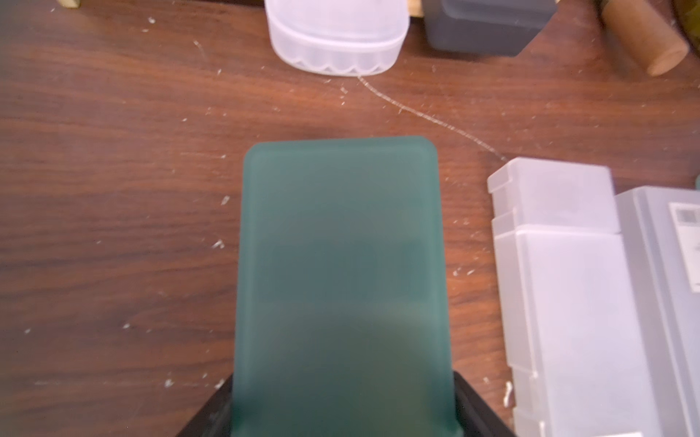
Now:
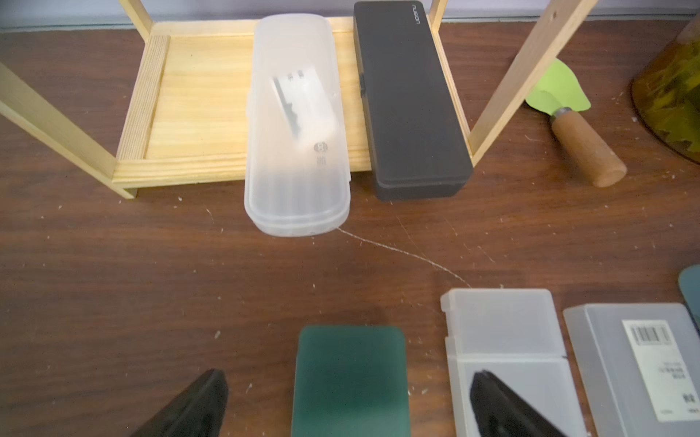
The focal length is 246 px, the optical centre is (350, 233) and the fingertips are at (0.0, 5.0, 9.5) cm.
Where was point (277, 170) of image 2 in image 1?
out of view
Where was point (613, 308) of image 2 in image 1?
[661, 192]
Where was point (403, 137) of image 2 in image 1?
out of view
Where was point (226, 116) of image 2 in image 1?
out of view
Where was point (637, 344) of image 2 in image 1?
[680, 224]
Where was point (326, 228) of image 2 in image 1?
[372, 66]
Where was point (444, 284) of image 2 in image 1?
[491, 166]
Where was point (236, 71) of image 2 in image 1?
out of view
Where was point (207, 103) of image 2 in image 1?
out of view
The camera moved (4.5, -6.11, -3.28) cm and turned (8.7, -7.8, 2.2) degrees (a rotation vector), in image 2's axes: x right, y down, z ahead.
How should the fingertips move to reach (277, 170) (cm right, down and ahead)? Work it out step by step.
Same point in image 1: out of view, so can't triangulate
Depth by eye ≈ 17.8 cm
Right of the camera ≈ -5.2 cm
Down from the camera ≈ -4.2 cm
From the fingertips = (right, down, depth) - fingertips = (-5.2, -4.2, 17.8) - (0.0, 5.0, 9.5) = (-5.2, -9.2, 8.3) cm
Would closing now pinch that exact spot? no
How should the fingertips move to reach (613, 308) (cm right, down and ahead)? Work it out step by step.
Same point in image 1: (661, 192)
Lens distortion: small
Corrected for the turn = (661, 192) rotated by (-8.7, 7.8, -2.2) degrees = (757, 210)
Parallax in x = 757 - 613 = 144 px
Pixels from centre = 757 - 350 = 407 px
Depth = (focal length * move right - pixels from centre * move ahead) / parallax = (246 * 4.5 - 407 * (-3.28)) / 144 = (1107 - (-1334.96)) / 144 = 2441.96 / 144 = 17.0 cm
Right of the camera ≈ 18.3 cm
Down from the camera ≈ 4.8 cm
From the fingertips = (right, down, depth) - fingertips = (18.3, 4.8, 17.0) - (0.0, 5.0, 9.5) = (18.3, -0.2, 7.5) cm
Would closing now pinch that exact spot? no
